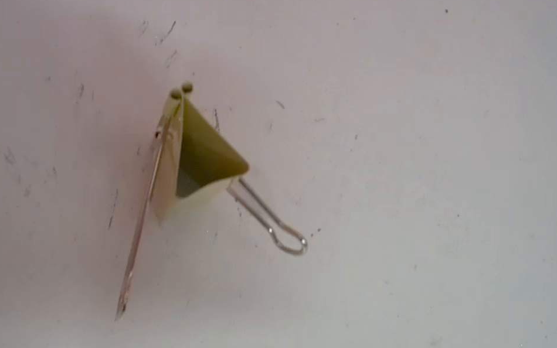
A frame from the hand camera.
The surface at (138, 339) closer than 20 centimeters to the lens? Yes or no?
Yes
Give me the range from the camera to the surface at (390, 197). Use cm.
Estimated at 20.3 centimeters.
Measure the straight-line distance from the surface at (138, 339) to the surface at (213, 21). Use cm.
13.7 centimeters or so.
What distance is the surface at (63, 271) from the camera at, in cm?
About 13.6 centimeters from the camera.
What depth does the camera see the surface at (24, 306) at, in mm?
Close to 128 millimeters.
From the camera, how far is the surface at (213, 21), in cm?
I'd estimate 18.7 centimeters.
